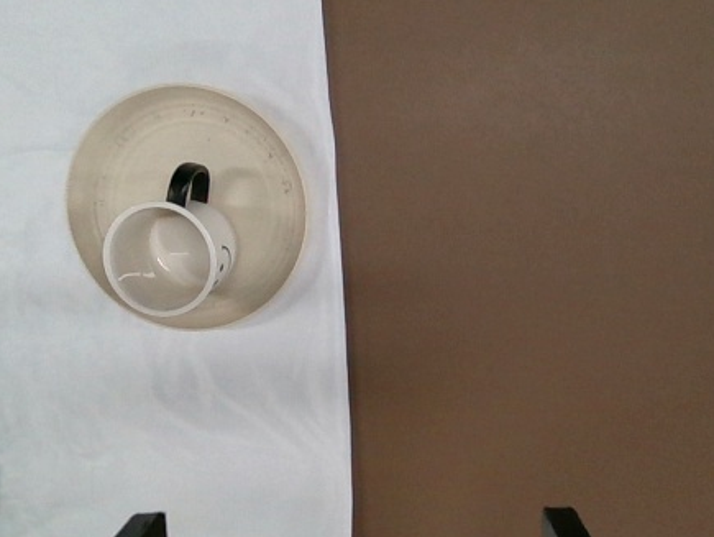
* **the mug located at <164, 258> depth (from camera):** 622 mm
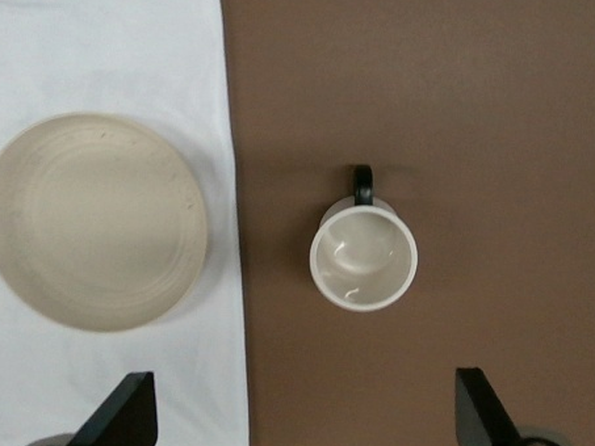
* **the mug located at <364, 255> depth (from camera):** 527 mm
